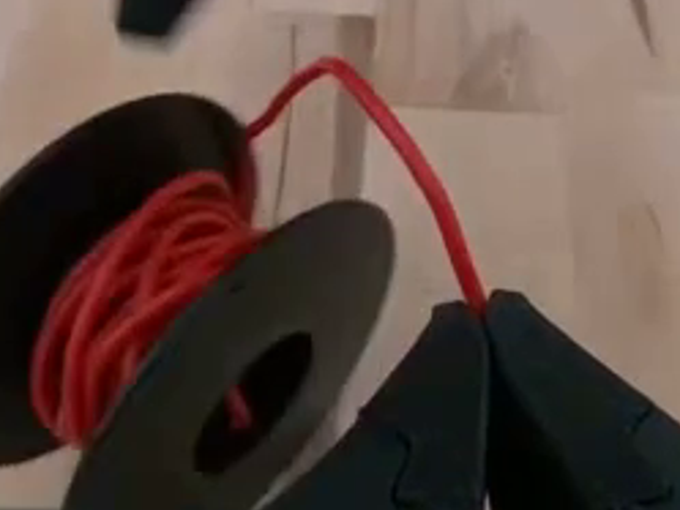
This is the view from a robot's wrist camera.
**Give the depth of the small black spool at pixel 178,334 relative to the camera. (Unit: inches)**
The camera is 4.1 inches from the small black spool at pixel 178,334.

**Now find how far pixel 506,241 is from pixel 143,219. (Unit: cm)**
roughly 9.2 centimetres

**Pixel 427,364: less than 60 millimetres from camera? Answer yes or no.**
No

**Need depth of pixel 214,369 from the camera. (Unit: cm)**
Depth: 11.1 centimetres.

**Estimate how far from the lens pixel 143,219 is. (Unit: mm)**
Pixel 143,219 sits about 120 millimetres away.

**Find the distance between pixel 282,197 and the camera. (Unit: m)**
That's 0.197 metres.

